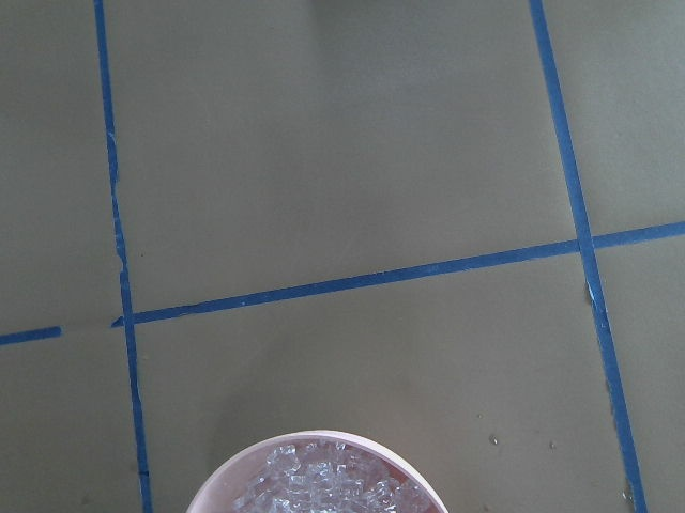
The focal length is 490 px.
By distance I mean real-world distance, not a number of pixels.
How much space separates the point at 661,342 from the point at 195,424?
0.391 m

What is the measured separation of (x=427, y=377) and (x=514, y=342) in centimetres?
7.5

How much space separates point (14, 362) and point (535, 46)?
0.562 metres

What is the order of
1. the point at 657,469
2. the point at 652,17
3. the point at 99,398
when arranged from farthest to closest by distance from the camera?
the point at 99,398, the point at 652,17, the point at 657,469

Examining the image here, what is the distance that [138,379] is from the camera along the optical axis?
45.6 cm

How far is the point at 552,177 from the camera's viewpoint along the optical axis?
402 mm

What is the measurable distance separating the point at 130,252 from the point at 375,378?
257mm

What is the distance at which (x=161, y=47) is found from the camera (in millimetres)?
479

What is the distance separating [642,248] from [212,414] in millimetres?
384

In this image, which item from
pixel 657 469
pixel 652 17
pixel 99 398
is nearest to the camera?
pixel 657 469

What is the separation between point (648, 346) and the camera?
37.9cm

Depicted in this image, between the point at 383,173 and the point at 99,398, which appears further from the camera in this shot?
the point at 99,398

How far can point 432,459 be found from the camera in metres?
0.402

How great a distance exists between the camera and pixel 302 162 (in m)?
0.442

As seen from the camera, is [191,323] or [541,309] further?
[191,323]

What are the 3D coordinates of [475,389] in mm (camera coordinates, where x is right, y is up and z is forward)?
(107, -109, 400)

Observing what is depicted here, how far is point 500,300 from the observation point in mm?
402

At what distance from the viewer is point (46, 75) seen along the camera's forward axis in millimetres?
501

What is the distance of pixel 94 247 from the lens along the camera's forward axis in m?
0.475

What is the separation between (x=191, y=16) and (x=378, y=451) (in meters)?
0.424

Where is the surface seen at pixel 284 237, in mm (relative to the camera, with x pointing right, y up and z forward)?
(-53, 15, 440)

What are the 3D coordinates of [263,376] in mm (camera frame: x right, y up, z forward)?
(-70, -107, 434)

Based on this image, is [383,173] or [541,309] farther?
[383,173]
